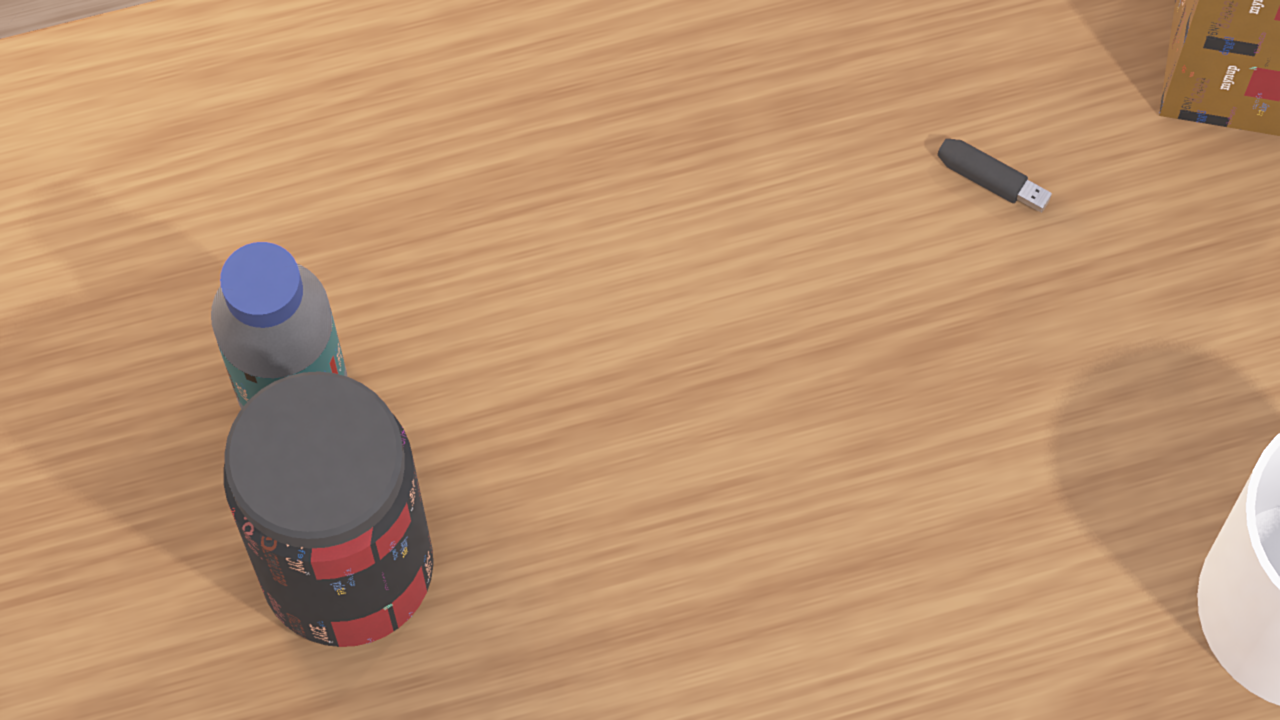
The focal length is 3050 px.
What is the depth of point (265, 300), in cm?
115.0
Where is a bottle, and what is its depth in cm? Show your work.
Position in the image: (272, 320)
Edge pixels: (215, 335), (328, 300)
Span in pixels = √((328 − 215)² + (335 − 300)²) = 118 px
Real span ≈ 4.5 cm
Depth = focal length × real span / span in pixels = 3050 × 4.5 / 118 = 116.3 cm
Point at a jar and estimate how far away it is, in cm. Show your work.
Position in the image: (329, 508)
Edge pixels: (238, 529), (419, 489)
Span in pixels = √((419 − 238)² + (529 − 489)²) = 185 px
Real span ≈ 6.7 cm
Depth = focal length × real span / span in pixels = 3050 × 6.7 / 185 = 110.5 cm
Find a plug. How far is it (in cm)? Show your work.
Position in the image: (992, 174)
Edge pixels: (940, 146), (1046, 204)
Span in pixels = √((1046 − 940)² + (204 − 146)²) = 121 px
Real span ≈ 5.1 cm
Depth = focal length × real span / span in pixels = 3050 × 5.1 / 121 = 128.6 cm
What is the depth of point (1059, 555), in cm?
122.7
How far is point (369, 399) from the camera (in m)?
1.110
